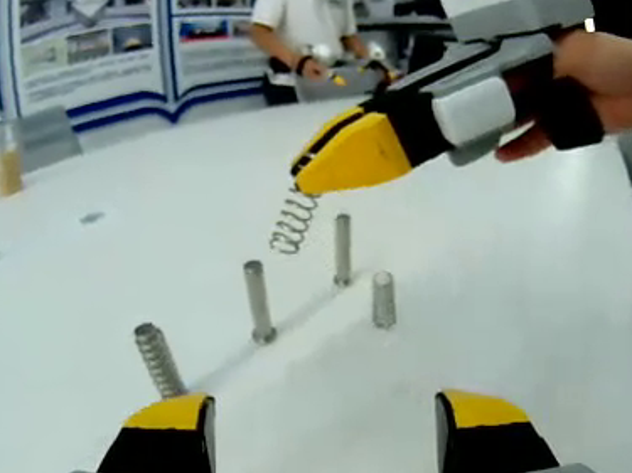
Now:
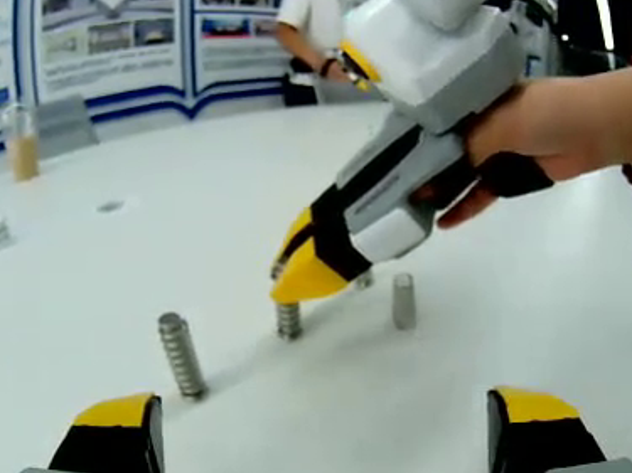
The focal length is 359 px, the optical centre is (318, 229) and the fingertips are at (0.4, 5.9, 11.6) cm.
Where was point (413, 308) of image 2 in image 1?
[393, 305]
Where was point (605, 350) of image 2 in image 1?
[593, 336]
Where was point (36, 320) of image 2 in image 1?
[26, 336]
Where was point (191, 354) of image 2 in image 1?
[169, 362]
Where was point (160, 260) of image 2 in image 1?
[143, 269]
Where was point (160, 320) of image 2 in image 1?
[136, 331]
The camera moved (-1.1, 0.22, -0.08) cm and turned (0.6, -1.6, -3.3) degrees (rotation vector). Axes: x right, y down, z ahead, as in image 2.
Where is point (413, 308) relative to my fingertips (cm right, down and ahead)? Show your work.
Match in image 1: (393, 305)
Lens distortion: too large to triangulate
Estimated depth ≈ 24.6 cm
Right of the camera ≈ 6.8 cm
Down from the camera ≈ 5.7 cm
From the fingertips = (right, down, depth) - fingertips = (6.8, 5.7, 24.6) - (0.4, 5.9, 11.6) = (6.4, -0.2, 13.0) cm
Between the fingers? no
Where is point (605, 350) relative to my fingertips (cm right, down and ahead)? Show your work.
Match in image 1: (593, 336)
Lens distortion: too large to triangulate
Estimated depth ≈ 19.2 cm
Right of the camera ≈ 21.5 cm
Down from the camera ≈ 9.1 cm
From the fingertips = (right, down, depth) - fingertips = (21.5, 9.1, 19.2) - (0.4, 5.9, 11.6) = (21.1, 3.2, 7.6) cm
Between the fingers? no
